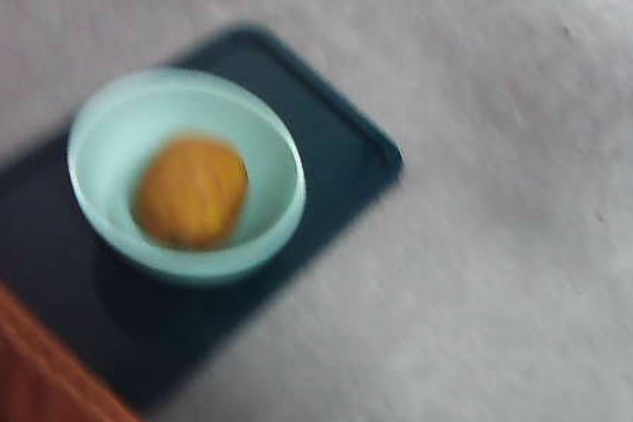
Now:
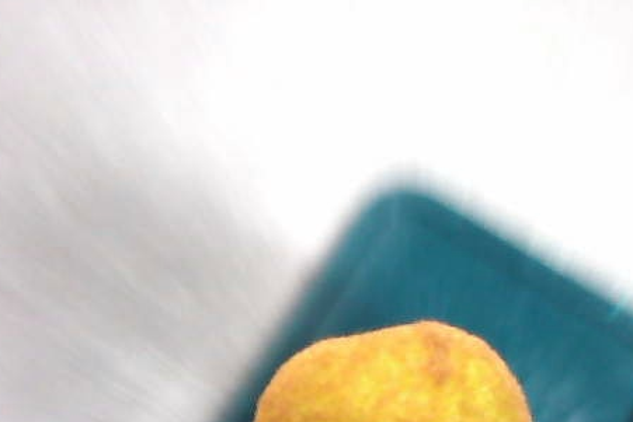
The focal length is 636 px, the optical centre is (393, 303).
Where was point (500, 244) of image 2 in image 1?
[314, 81]
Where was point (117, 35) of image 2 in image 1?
out of view
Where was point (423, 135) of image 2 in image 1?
[280, 12]
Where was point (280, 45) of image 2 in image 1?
out of view
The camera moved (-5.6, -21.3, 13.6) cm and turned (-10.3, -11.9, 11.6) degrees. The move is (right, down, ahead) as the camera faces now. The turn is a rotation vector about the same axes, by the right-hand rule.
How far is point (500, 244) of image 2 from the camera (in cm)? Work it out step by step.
Match in image 1: (314, 81)
Lens distortion: small
With the camera's turn undone = (314, 81) rotated by (10.3, 11.9, -11.6) degrees = (387, -44)
Shift in y = -44 − 244 = -288 px
Pixels from centre = -44 − 303 = -347 px
Depth = (focal length × move down − pixels from centre × move ahead) ÷ shift = (636 × (-21.3) − (-347) × 13.6) ÷ (-288) = (-13546.8 − (-4719.2)) ÷ (-288) = -8827.6 ÷ (-288) = 30.7 cm
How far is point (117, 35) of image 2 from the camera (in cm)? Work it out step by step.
Match in image 1: out of view, so can't triangulate
Depth by eye ≈ 33.3 cm
